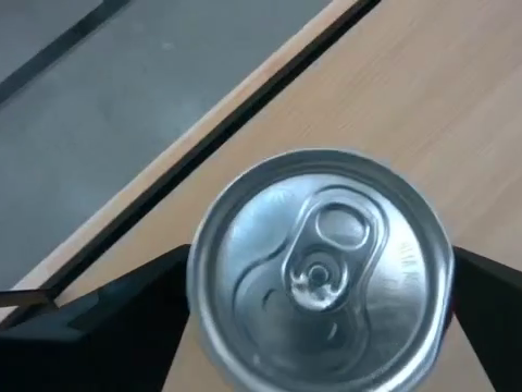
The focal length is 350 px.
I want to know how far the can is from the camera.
8.6 centimetres
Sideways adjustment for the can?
left 0.2 centimetres
